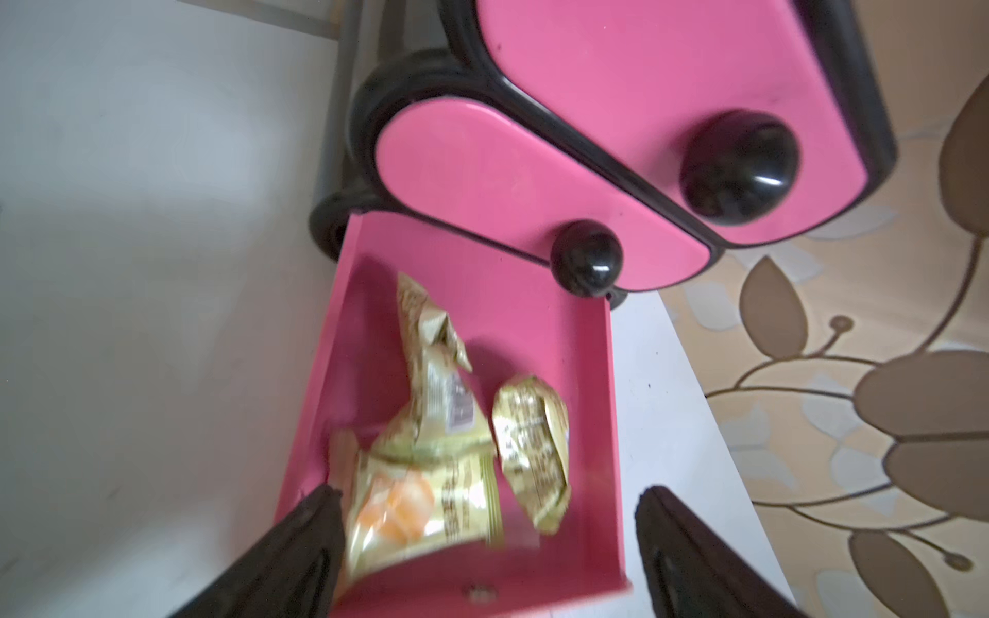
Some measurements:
fingertip plane to the long crumpled packet at pixel (435,374) (centimetres): 5.7
the long crumpled packet at pixel (435,374) offset from gripper (L/R) (centimetres; use signs: + is left): +2.4
